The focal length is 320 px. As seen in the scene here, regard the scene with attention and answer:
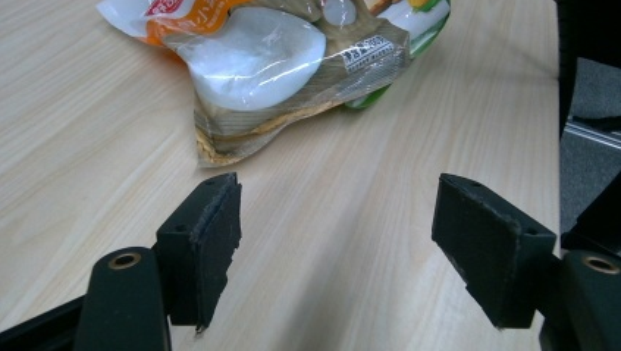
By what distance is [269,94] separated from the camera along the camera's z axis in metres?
0.18

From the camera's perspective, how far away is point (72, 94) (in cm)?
21.0

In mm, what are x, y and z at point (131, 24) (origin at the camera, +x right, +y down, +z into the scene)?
(-137, -116, 240)

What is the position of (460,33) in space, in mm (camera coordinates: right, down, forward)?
(134, -127, 283)

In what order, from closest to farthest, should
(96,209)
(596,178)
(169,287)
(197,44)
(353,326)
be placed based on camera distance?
(169,287) → (353,326) → (96,209) → (197,44) → (596,178)

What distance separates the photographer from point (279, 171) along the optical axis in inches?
7.34

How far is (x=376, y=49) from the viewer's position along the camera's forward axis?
188 mm

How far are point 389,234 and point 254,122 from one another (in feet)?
0.31

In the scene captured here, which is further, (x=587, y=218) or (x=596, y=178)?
(x=596, y=178)

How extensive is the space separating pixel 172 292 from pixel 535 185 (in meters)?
0.21

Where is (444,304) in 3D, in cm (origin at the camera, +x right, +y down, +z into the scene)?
(6.3, 6.1, 14.9)

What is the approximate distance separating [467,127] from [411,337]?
0.14 metres

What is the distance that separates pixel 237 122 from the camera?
0.18 metres

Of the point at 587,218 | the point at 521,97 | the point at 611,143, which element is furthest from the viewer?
the point at 611,143

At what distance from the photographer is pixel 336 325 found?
0.14 m

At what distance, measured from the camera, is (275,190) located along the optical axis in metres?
0.18

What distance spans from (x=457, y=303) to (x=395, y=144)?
0.10 meters

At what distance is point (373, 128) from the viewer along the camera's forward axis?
0.689 feet

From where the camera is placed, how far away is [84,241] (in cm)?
15.5

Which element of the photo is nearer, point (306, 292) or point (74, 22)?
point (306, 292)

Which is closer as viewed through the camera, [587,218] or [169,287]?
[169,287]

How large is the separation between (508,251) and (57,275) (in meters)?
0.18

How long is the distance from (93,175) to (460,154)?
21.9 centimetres
